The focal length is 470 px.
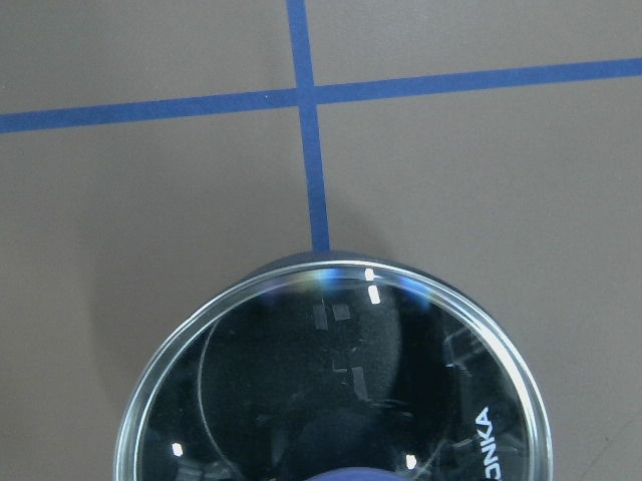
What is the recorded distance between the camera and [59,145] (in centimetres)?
25.6

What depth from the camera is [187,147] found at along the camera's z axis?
259 millimetres

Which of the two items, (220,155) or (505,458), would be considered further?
(220,155)

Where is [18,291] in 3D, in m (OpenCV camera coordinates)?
(-0.171, 0.028, 0.262)

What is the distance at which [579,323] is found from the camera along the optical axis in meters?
0.279

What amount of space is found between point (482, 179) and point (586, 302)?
9.8cm

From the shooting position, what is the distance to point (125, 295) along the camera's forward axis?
0.265 metres

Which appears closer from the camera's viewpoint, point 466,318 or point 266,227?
point 466,318

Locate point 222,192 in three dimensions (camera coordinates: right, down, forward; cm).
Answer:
(-5.6, -2.8, 26.2)

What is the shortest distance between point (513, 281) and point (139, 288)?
0.216 m

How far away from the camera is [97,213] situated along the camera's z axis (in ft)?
0.855

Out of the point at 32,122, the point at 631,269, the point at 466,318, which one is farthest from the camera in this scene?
the point at 631,269

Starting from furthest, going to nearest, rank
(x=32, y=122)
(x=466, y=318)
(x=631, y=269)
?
(x=631, y=269) → (x=32, y=122) → (x=466, y=318)

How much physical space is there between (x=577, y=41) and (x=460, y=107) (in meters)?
0.076

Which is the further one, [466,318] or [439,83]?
[439,83]

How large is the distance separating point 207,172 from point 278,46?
0.262 feet

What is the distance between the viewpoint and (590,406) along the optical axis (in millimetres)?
284

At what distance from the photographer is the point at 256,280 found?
20.0 cm

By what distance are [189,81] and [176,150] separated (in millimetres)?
38

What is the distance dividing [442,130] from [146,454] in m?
0.224

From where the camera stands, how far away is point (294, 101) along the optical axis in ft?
0.851

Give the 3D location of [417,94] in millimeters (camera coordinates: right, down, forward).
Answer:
(54, -83, 262)

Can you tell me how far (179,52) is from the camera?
10.00 inches
